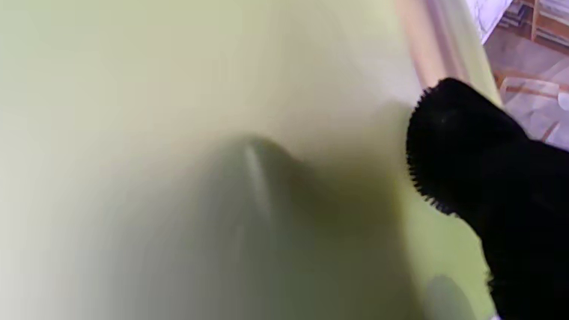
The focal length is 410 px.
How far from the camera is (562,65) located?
0.697 meters

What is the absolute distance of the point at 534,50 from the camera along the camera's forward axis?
2.392 feet

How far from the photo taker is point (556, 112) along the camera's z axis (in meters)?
0.678

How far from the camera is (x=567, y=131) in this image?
0.654m
